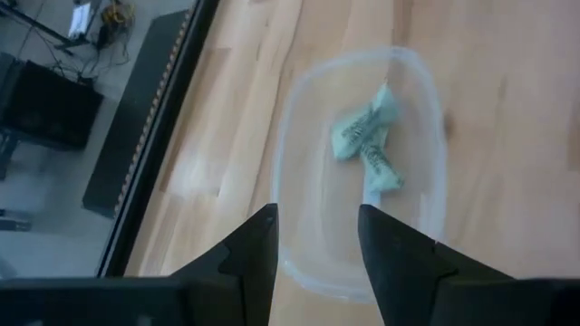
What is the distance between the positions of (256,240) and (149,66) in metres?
2.285

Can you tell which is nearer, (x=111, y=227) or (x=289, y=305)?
(x=289, y=305)

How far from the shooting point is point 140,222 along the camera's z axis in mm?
312

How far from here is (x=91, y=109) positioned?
7.160ft

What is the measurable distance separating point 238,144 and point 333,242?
5.10 inches

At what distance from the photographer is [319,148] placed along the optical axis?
232mm

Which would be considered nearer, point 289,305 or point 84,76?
point 289,305

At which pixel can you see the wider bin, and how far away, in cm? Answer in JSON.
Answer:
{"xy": [299, 164], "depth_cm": 23.7}

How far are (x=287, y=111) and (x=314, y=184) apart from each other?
0.243ft

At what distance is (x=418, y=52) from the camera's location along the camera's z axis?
21.6 centimetres

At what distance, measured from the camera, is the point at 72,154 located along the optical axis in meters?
2.229

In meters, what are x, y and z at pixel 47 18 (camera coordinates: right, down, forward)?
(-2.519, -1.515, 2.988)

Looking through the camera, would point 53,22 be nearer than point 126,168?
No

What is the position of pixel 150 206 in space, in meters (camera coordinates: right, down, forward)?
(-0.151, 0.044, 0.312)

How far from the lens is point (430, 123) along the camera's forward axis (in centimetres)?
19.7

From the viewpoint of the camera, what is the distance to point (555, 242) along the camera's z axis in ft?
0.491

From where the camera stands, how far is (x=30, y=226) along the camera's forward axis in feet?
7.369

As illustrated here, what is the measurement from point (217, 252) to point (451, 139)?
0.173 metres
